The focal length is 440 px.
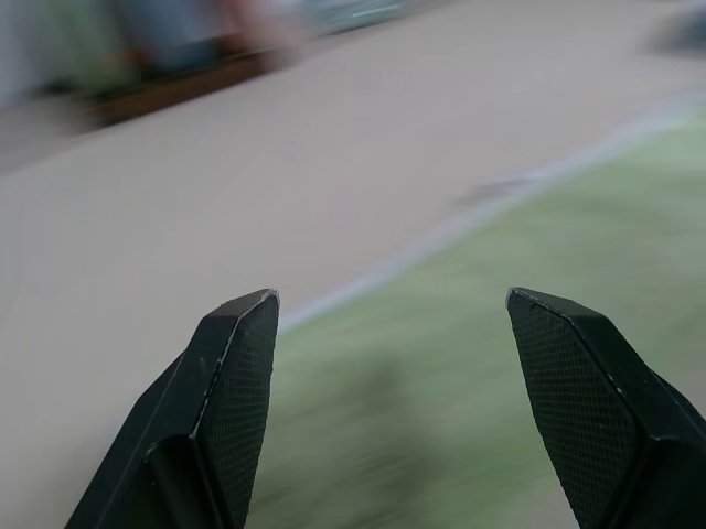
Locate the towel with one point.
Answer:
(496, 365)

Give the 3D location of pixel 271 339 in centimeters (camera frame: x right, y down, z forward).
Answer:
(-1.8, 1.7, 9.9)

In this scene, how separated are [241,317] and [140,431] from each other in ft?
0.078

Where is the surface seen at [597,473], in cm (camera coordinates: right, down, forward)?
(3.8, 3.2, 6.7)

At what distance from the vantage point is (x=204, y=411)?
0.198ft

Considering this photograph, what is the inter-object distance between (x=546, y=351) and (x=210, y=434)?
63 millimetres

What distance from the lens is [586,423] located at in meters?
0.070

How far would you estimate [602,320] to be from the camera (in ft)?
0.246

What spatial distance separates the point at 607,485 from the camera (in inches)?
2.55

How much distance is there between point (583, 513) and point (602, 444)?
15 mm

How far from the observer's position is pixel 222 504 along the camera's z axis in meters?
0.064

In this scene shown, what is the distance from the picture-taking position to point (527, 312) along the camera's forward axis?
0.309 feet

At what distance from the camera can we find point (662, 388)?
0.063 meters

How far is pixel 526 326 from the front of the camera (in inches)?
3.76

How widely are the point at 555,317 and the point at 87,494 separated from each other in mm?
78
